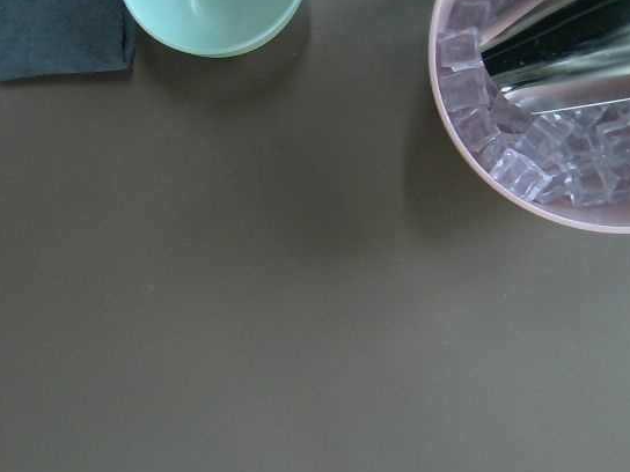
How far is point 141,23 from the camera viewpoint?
351 millimetres

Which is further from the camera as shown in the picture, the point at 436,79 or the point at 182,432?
the point at 182,432

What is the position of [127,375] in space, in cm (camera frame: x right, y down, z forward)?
(-14.6, 10.9, 41.5)

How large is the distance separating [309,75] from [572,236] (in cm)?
22.0

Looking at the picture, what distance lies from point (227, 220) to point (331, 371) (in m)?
0.138

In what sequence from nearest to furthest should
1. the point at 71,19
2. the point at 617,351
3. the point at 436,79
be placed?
the point at 436,79 → the point at 617,351 → the point at 71,19

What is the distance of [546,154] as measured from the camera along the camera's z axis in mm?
328

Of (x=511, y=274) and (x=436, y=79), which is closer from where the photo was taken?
(x=436, y=79)

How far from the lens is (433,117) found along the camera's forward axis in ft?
1.276

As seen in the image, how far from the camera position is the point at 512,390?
388 mm

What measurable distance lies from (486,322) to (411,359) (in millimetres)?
60

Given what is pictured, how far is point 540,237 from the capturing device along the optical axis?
0.384 m

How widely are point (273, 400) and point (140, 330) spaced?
11.7 centimetres

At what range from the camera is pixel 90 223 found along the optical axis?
41.6 cm

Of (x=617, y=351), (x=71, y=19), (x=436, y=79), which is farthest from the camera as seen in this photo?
(x=71, y=19)

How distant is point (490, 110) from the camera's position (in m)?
0.326

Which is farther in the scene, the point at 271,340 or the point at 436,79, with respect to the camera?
the point at 271,340

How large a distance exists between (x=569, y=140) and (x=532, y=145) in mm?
22

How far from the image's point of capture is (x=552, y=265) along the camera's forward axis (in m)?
0.383

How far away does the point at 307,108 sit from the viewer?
39.7 cm

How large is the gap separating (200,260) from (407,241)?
0.156m

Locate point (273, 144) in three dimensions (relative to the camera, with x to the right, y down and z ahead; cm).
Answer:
(-3.1, -6.9, 40.0)

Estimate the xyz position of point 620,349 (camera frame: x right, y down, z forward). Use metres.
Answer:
(0.211, 0.079, 0.380)
